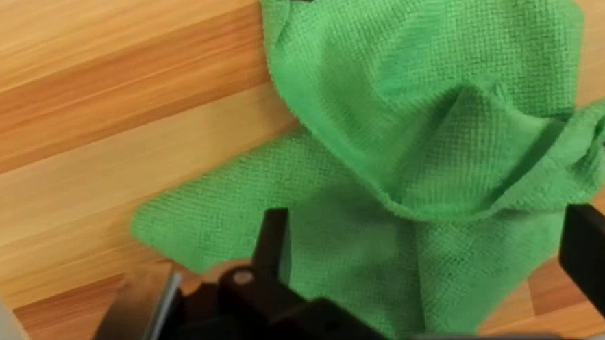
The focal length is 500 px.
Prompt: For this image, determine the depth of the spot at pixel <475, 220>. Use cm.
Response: The camera is 22.0 centimeters from the spot at pixel <475, 220>.

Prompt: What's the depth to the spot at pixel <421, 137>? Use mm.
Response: Somewhere near 223 millimeters.

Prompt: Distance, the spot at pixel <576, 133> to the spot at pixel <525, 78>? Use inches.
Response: It's about 1.3 inches.

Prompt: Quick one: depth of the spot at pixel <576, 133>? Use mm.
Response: Approximately 209 millimeters.

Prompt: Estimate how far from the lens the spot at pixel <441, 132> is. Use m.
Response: Looks like 0.218 meters.

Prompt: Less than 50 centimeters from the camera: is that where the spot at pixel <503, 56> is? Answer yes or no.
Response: yes

